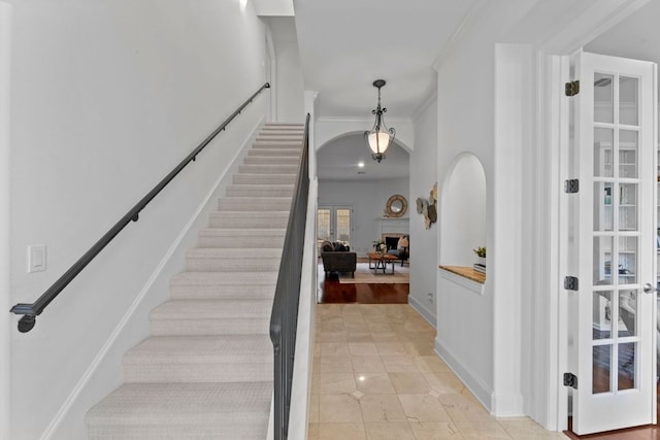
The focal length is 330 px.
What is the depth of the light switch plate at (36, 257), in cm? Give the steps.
Edge pixels: (36, 245), (36, 272)
Physical size ≈ 11.4 cm
Size in the image = 272 − 245 = 27 px
Distance = focal length × physical size ÷ size in the image = 330 × 11.4 ÷ 27 = 139.3 cm
